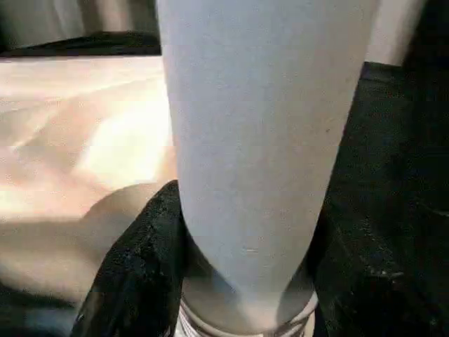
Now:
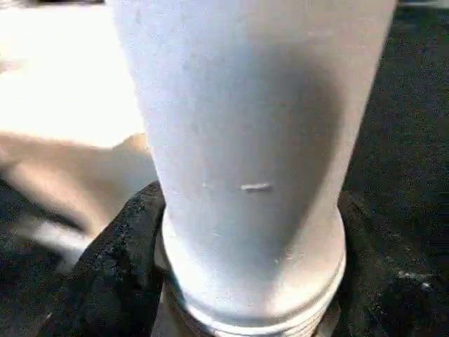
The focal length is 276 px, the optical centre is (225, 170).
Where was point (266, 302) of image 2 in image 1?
out of view
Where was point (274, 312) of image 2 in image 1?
out of view
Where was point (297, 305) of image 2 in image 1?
out of view
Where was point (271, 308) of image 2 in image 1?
out of view
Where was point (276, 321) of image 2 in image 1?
out of view
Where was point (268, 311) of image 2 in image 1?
out of view
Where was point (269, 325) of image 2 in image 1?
out of view
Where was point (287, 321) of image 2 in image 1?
out of view
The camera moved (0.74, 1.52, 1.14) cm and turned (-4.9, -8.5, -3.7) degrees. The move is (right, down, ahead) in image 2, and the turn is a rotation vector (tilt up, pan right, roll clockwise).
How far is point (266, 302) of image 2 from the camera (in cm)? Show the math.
Match in image 1: out of view, so can't triangulate
Estimated depth ≈ 6.9 cm
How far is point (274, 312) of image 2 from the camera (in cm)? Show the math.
Match in image 1: out of view, so can't triangulate
Estimated depth ≈ 7.0 cm
